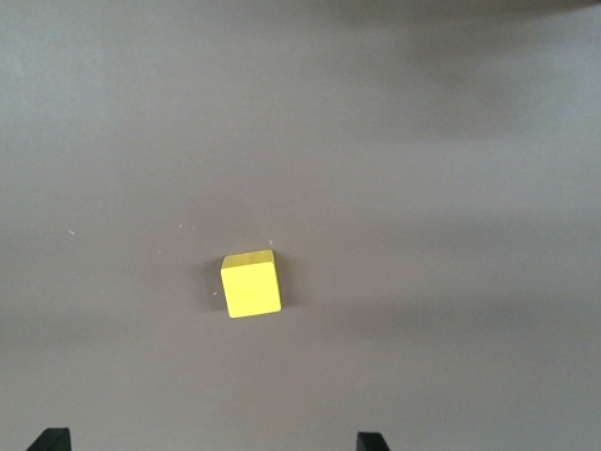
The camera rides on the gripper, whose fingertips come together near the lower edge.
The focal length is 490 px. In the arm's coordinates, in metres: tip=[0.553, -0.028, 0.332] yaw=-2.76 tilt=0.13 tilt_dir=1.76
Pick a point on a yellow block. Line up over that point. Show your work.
Yellow block: at (249, 271)
Spot straight below the gripper: (244, 244)
Error right in the image ≈ 0.005 m
Error up in the image ≈ -0.014 m
Image right, in the arm's axes = (cos(yaw), sin(yaw)) = (cos(-2.76), sin(-2.76)) = (-0.928, -0.372)
Image up, in the arm's axes = (-sin(yaw), cos(yaw)) = (0.372, -0.928)
Move = error right × image right + error up × image up = 0.005 × (-0.928, -0.372) + (-0.014) × (0.372, -0.928) = (-0.010, 0.011) m
New position = tip + move = (0.553, -0.028) + (-0.010, 0.011) = (0.543, -0.017) m
Length of the move = √((-0.010)² + 0.011²) = 0.015 m
Already lined up (within 0.02 m)? 0.015 < 0.02, so yes
